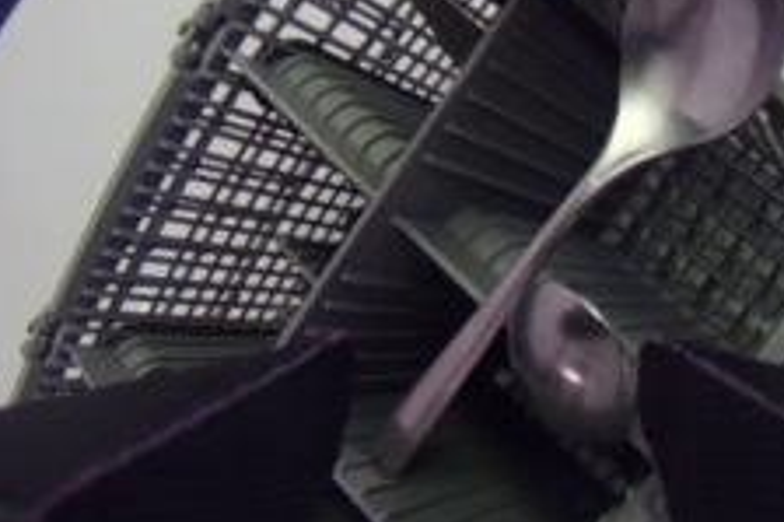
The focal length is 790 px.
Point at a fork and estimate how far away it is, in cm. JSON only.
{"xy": [453, 26], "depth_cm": 19.5}
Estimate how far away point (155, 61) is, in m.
0.381
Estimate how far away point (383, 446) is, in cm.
16.2
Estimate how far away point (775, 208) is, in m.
0.217
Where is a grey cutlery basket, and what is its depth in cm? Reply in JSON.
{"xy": [362, 253], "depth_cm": 15.1}
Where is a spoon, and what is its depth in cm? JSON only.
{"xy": [572, 359], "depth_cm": 13.7}
